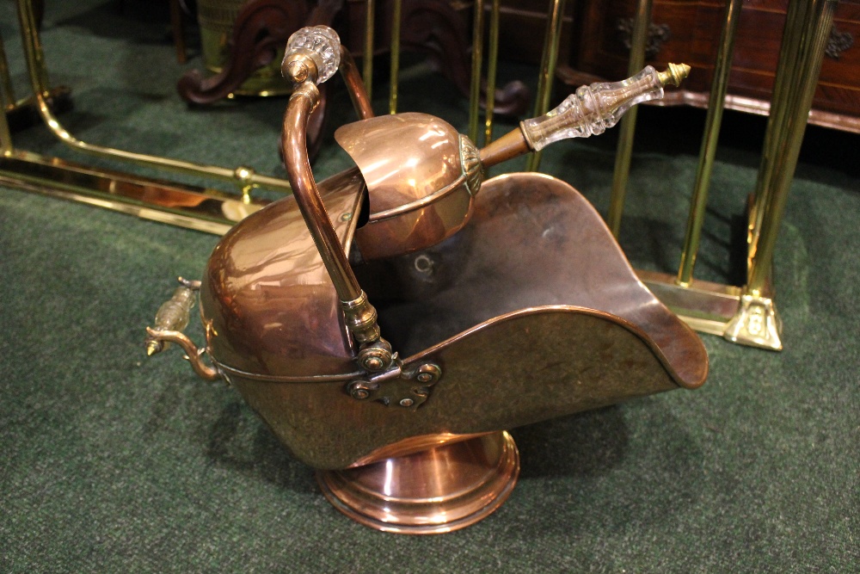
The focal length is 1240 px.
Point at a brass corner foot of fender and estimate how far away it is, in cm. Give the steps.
Pixel: (756, 324)
Edges: (740, 295), (777, 350)
Span in pixels = √((777 - 740)² + (350 - 295)²) = 66 px
Actual span ≈ 7.5 cm
Depth = focal length × actual span / span in pixels = 1240 × 7.5 / 66 = 140.9 cm
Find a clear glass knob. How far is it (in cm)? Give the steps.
Pixel: (598, 107)
Edges: (526, 138), (688, 67)
Span in pixels = √((688 - 526)² + (138 - 67)²) = 177 px
Actual span ≈ 13.7 cm
Depth = focal length × actual span / span in pixels = 1240 × 13.7 / 177 = 96.0 cm
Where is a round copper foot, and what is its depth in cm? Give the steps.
Pixel: (428, 487)
Edges: (328, 501), (518, 470)
Span in pixels = √((518 - 328)² + (501 - 470)²) = 193 px
Actual span ≈ 17.5 cm
Depth = focal length × actual span / span in pixels = 1240 × 17.5 / 193 = 112.4 cm
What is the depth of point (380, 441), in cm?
106.4
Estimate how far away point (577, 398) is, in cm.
103.6
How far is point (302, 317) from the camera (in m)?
0.991
